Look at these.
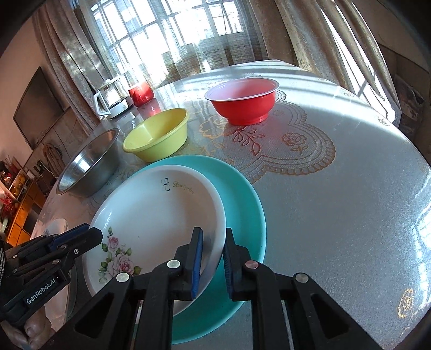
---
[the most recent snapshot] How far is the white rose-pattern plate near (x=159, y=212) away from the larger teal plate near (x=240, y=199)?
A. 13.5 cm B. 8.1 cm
B

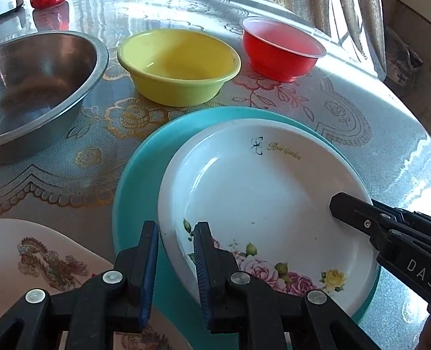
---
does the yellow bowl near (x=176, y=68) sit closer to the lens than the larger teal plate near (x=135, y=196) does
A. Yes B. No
B

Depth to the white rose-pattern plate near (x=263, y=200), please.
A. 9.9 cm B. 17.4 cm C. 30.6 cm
B

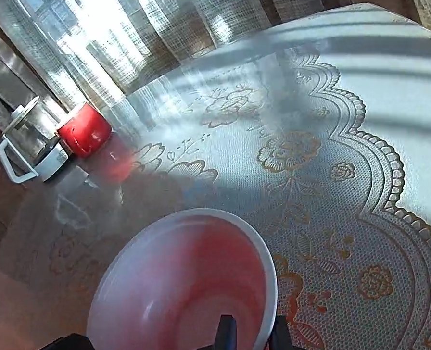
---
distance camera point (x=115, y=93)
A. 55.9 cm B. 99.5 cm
B

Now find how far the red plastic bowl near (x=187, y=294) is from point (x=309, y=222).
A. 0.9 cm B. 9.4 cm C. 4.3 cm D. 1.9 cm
B

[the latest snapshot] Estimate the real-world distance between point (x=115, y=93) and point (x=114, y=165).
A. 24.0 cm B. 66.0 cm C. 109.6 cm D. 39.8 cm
B

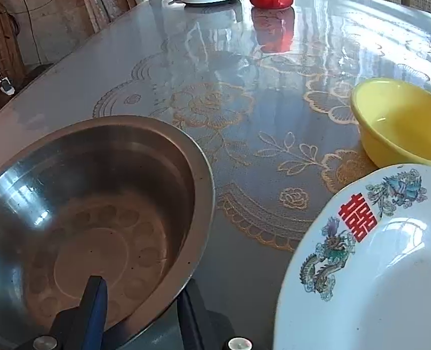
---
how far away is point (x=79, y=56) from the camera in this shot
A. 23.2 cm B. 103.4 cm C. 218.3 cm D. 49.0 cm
D

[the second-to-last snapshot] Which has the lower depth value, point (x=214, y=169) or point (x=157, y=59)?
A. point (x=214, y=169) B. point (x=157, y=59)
A

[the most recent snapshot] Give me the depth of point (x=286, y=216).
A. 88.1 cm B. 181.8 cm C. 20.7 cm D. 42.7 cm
C

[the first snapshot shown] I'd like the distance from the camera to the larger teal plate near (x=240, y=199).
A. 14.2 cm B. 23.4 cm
A

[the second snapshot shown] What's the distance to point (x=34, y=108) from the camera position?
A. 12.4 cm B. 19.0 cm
B

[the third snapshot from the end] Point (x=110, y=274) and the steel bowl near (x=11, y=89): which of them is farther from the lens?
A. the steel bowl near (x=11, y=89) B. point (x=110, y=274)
A

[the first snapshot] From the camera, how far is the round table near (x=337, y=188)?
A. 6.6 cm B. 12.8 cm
B

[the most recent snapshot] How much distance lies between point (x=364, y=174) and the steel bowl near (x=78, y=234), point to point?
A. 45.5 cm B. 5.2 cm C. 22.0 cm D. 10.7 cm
C

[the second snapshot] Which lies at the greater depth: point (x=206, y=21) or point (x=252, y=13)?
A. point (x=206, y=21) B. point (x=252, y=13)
B

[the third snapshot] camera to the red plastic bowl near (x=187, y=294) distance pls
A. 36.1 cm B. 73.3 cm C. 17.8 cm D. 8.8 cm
C

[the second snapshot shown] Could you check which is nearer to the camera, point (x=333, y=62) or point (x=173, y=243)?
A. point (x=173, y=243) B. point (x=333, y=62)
A

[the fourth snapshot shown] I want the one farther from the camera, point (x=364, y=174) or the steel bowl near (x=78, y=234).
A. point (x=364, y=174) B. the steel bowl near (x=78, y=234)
A

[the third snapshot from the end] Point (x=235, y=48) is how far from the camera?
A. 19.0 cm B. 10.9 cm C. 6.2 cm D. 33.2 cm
D

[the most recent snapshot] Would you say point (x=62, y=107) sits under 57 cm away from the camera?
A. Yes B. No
A

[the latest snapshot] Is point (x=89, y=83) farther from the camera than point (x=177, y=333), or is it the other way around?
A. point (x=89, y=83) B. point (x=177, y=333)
A

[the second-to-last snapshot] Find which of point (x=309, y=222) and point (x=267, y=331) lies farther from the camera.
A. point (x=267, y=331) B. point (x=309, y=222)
B

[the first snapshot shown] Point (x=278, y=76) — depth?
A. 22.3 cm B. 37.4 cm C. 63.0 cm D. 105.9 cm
B

